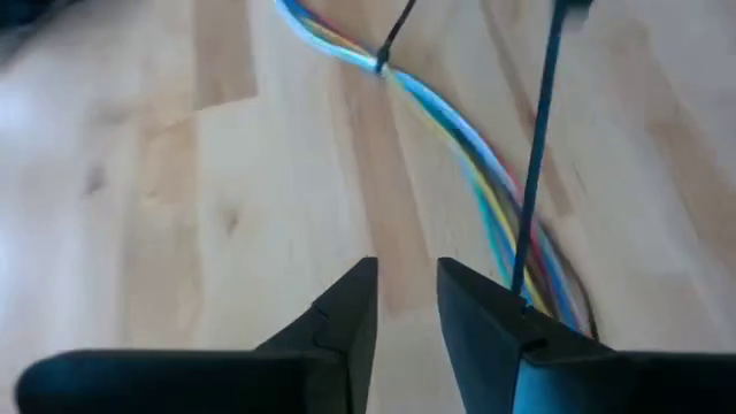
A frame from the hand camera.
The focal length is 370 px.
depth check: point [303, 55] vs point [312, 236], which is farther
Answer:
Point [303, 55]
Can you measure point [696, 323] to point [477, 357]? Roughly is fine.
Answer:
190 mm
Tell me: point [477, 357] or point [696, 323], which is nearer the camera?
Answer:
Point [477, 357]
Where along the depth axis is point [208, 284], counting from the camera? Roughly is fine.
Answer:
215 mm
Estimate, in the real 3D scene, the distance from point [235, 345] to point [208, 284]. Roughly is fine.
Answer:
39 mm
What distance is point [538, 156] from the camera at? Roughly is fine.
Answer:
229 mm
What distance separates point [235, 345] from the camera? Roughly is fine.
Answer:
202 mm
